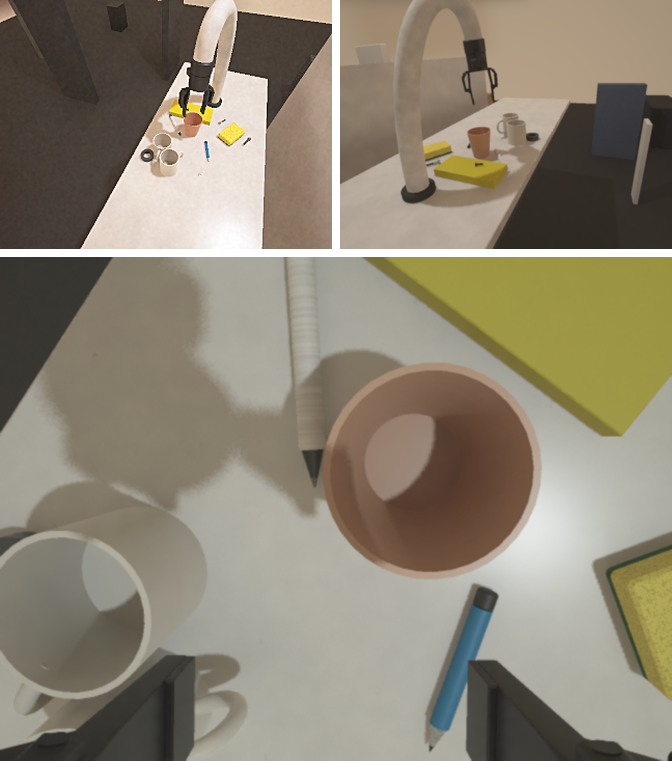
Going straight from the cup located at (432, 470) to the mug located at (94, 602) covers 214 mm.
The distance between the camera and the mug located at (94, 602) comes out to 333 mm.
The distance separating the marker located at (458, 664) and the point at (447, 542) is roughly 99 mm.
